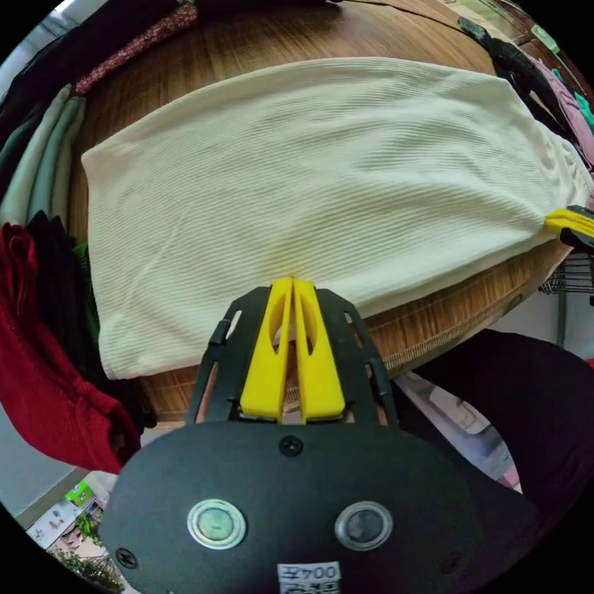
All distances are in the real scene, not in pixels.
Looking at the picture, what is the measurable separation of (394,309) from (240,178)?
7.31 inches

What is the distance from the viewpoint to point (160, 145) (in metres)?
0.160

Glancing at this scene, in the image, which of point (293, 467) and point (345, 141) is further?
point (345, 141)

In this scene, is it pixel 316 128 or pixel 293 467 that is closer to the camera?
pixel 293 467

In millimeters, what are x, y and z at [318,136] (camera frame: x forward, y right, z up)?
(153, 21, 148)

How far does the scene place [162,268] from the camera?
0.169 metres

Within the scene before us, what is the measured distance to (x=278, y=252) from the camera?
6.32 inches

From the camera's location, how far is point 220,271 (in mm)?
166

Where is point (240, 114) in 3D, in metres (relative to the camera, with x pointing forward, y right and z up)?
(0.156, -0.058, 0.189)

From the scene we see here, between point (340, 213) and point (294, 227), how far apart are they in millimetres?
41

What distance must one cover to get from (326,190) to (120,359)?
10.44 inches

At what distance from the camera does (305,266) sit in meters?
0.161

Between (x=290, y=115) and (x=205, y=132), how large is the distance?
0.091 m

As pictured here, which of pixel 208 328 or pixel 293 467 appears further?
pixel 208 328

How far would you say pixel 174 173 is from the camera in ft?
0.527

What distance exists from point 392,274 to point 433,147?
5.87 inches

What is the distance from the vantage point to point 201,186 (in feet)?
0.522

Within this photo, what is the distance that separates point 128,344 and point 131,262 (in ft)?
0.279

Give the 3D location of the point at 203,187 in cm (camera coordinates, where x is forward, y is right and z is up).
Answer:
(15.9, -8.6, 10.0)

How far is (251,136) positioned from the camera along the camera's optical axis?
15.5 centimetres

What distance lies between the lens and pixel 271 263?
162 millimetres
